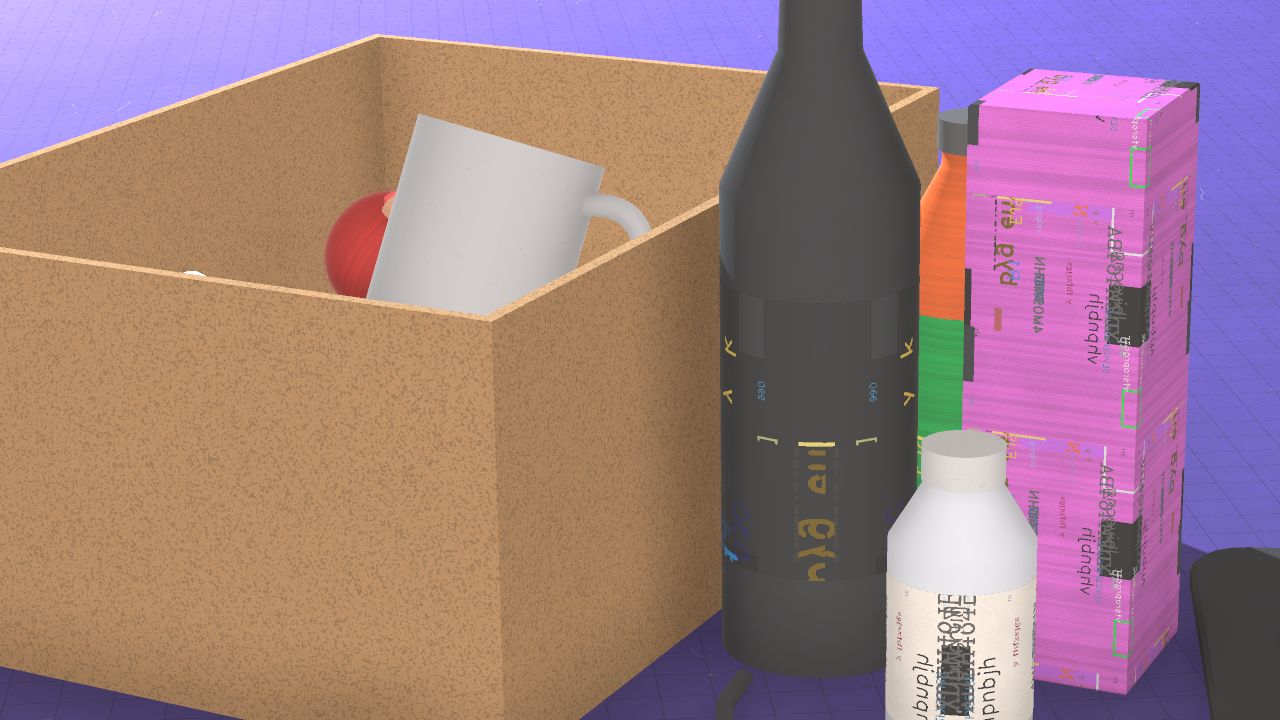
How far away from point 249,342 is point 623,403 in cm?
14.3

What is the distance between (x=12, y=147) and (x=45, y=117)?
87mm

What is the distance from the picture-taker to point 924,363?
48.87 inches

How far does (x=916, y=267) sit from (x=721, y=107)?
29.8cm

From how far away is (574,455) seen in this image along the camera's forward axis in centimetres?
110.8

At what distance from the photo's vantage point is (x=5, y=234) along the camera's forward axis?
4.159ft

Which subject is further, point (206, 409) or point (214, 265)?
point (214, 265)

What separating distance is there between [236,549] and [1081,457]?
12.35 inches

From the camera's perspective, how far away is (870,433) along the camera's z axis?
45.11 inches

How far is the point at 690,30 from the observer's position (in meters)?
2.358

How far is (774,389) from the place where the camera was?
44.93 inches

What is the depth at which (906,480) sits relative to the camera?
1166mm

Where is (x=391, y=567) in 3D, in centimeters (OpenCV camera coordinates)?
(-8.9, 7.4, 109.1)

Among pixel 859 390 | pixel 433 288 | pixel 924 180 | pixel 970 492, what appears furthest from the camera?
pixel 924 180

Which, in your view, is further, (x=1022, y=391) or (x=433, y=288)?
(x=433, y=288)

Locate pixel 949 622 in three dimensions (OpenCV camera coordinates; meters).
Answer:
(0.108, 0.092, 1.071)

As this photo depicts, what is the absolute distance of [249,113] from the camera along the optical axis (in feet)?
4.638
